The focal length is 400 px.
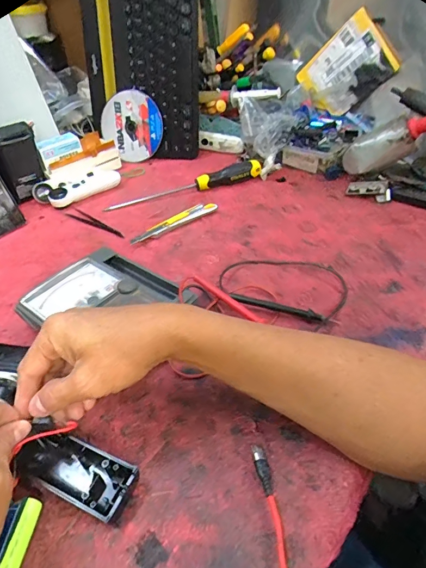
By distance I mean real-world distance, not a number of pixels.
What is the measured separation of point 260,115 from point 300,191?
0.540 feet

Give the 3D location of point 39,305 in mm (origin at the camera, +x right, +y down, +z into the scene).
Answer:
(-178, 22, 403)

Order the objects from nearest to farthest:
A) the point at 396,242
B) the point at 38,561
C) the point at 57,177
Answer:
1. the point at 38,561
2. the point at 396,242
3. the point at 57,177

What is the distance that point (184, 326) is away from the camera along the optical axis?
276mm

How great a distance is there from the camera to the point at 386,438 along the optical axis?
0.270 m

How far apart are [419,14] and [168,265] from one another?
0.587 m

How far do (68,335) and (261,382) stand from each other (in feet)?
0.462

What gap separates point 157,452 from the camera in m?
0.312

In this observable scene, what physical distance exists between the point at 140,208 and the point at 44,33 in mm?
445

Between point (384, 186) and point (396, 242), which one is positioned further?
point (384, 186)

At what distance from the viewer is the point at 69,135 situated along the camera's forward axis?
64.8 cm

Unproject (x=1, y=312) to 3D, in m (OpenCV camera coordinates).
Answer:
(-0.238, 0.032, 0.440)

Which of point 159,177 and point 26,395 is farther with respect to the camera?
point 159,177

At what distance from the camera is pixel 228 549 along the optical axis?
0.260 metres

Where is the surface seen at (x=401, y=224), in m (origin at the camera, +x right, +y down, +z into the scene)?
(0.249, -0.078, 0.530)

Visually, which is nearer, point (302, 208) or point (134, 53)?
point (302, 208)

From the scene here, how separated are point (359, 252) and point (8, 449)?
415 millimetres

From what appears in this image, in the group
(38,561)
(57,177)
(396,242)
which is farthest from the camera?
(57,177)

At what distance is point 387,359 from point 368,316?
120 millimetres

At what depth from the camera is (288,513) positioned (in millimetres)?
275

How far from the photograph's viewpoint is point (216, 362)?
0.935 feet

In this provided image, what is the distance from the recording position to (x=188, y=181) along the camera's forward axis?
0.631m

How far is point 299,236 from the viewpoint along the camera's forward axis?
1.707ft
